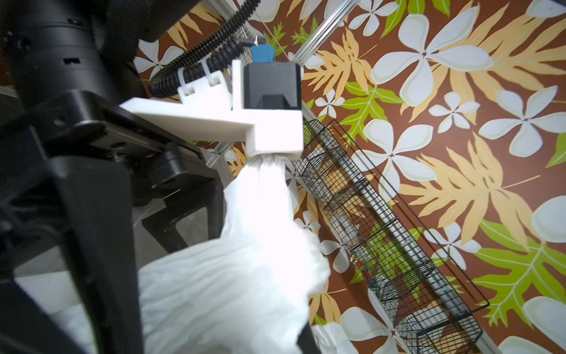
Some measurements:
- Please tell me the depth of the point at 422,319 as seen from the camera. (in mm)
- Approximately 491 millimetres.
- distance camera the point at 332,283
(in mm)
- It's about 618 millimetres away.
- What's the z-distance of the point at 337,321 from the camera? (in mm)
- That's 597 millimetres.
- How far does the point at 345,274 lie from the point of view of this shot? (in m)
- Around 0.601 metres.
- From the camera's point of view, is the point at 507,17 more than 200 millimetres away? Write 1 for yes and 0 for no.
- 1
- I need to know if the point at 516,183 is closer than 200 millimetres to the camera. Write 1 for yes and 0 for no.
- 0
